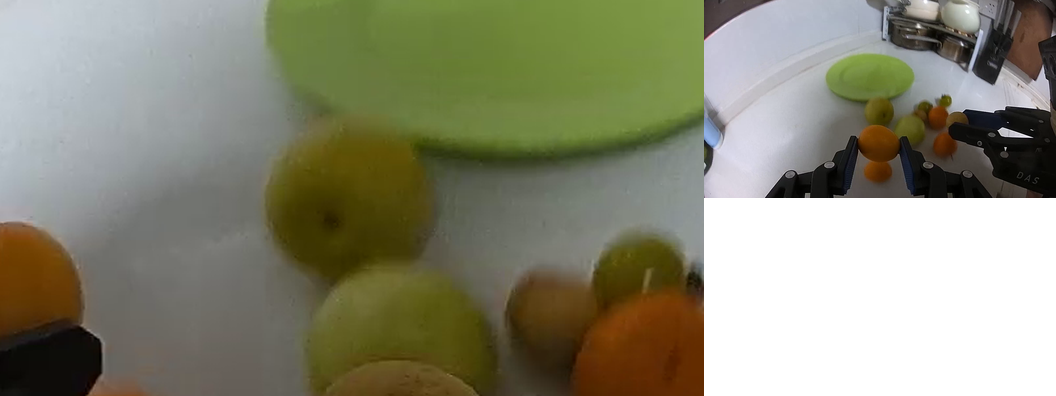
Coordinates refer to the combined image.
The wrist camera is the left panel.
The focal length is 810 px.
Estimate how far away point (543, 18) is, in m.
0.340
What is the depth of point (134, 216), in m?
0.294
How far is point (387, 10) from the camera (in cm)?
35.9
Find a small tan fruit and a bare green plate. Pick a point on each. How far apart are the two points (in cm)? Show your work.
Small tan fruit: at (548, 310), depth ≈ 21.1 cm
Bare green plate: at (521, 12), depth ≈ 34.7 cm
Offset in the image plane ≈ 11.3 cm
Depth offset = 34.7 - 21.1 = 13.6 cm
Distance = √(offset in the image plane² + depth offset²) = √(11.3² + 13.6²) = 17.7 cm
